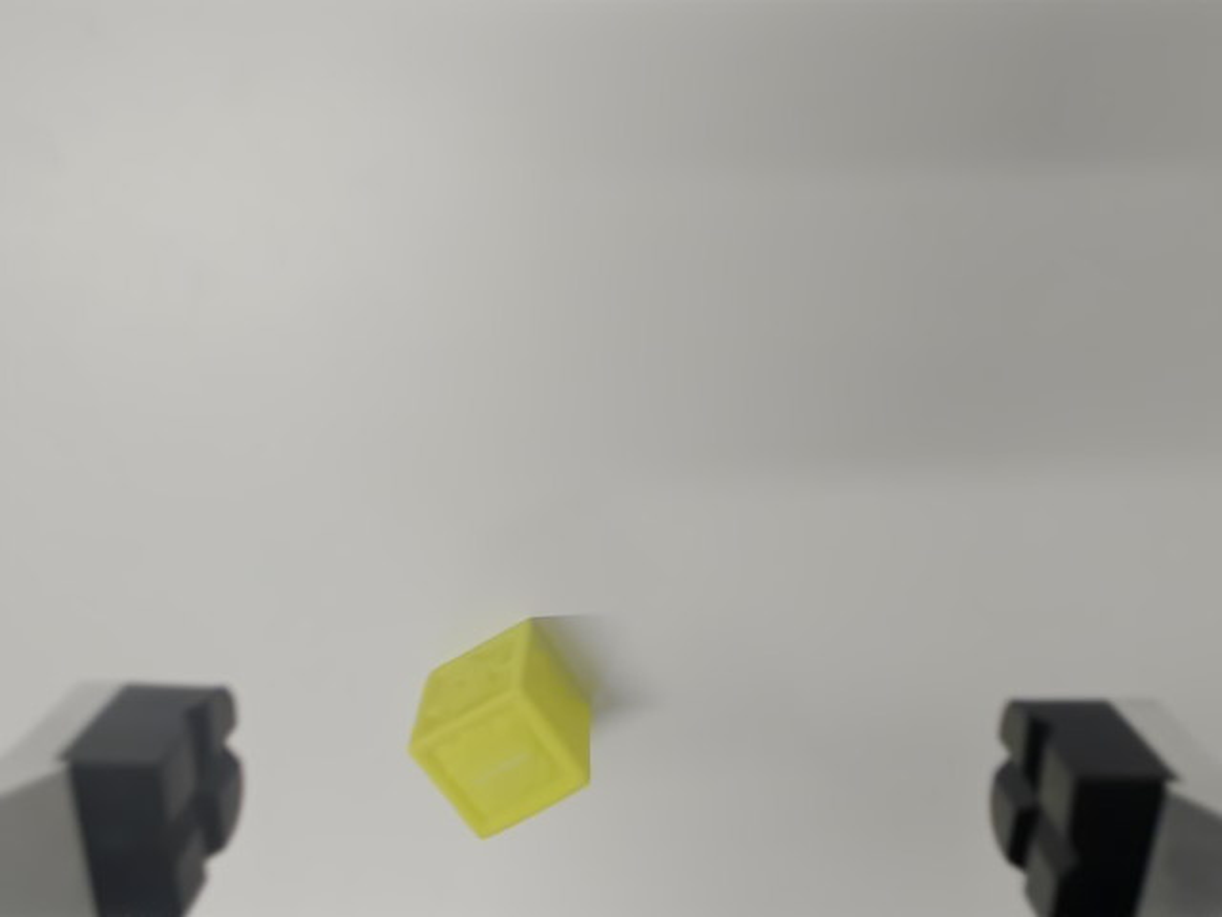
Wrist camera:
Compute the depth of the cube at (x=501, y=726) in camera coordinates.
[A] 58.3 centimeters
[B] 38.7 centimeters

B

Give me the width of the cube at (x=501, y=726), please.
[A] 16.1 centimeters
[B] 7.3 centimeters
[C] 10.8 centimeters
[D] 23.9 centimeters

B

